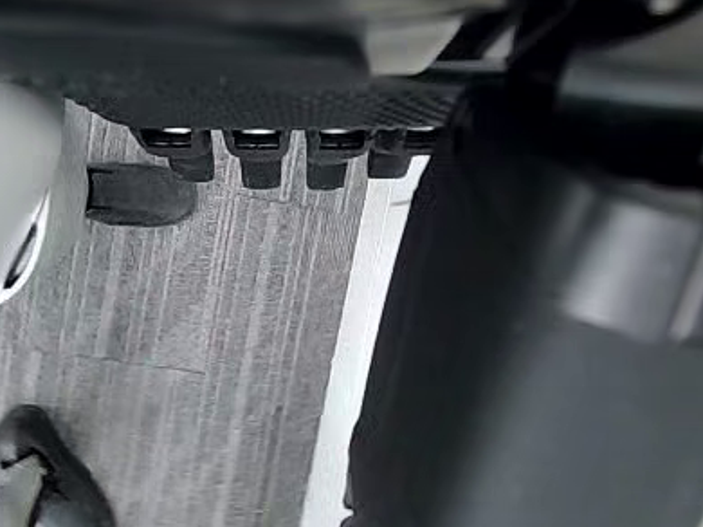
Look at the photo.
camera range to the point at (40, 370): 0.552 m.
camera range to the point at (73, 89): 0.069 m.
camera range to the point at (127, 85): 0.068 m.
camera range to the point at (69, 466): 0.554 m.
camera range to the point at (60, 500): 0.540 m.
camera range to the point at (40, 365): 0.551 m.
